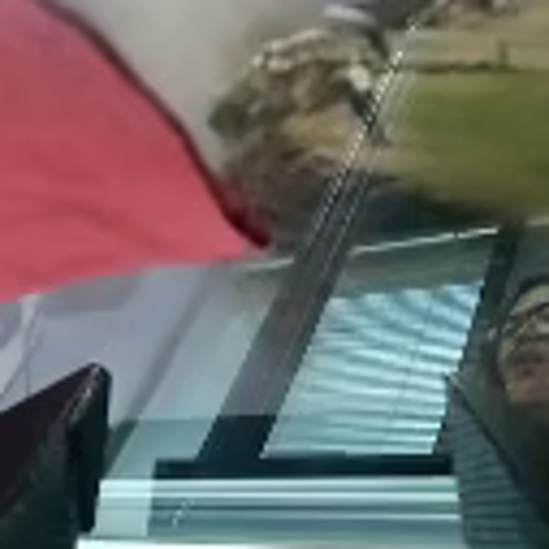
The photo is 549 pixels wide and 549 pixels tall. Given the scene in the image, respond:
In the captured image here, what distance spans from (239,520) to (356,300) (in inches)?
6.53

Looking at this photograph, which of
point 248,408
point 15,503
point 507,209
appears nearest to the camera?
point 15,503

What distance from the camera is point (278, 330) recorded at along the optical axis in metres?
0.347

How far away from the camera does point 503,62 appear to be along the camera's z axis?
248mm

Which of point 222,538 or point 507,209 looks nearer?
point 507,209

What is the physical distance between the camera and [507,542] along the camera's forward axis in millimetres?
136

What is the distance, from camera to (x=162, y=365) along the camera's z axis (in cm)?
38.3

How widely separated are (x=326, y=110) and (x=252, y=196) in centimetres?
4.3

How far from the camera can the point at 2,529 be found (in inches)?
4.63

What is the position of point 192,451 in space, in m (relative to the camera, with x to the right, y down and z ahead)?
(-0.035, 0.075, 0.422)

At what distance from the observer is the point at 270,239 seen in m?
0.315

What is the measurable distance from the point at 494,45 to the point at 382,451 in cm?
18.3

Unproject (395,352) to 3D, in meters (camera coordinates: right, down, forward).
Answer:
(0.041, 0.026, 0.337)

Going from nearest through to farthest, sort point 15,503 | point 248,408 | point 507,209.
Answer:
1. point 15,503
2. point 507,209
3. point 248,408

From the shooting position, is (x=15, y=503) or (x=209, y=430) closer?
(x=15, y=503)

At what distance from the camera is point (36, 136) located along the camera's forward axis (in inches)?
12.08

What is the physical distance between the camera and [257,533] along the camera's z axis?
0.453 metres

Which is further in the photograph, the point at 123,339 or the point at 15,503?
the point at 123,339

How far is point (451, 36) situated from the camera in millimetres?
247

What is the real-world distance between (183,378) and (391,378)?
0.085 m

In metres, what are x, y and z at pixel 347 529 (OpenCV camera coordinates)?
(0.031, 0.109, 0.425)

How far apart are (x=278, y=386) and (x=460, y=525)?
0.096 m
